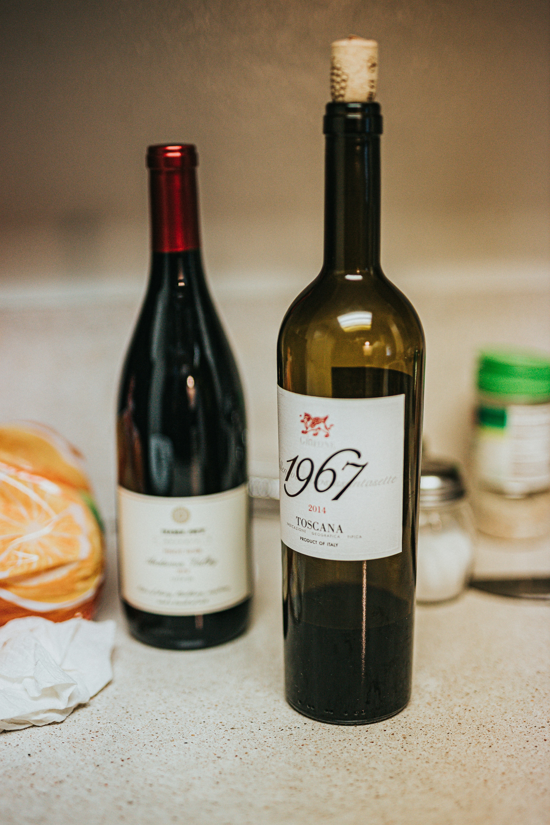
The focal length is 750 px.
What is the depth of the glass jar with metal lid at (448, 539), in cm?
68.3
